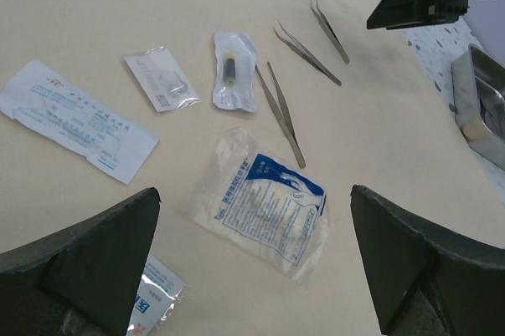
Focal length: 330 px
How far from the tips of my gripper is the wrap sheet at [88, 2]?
approximately 29.1 cm
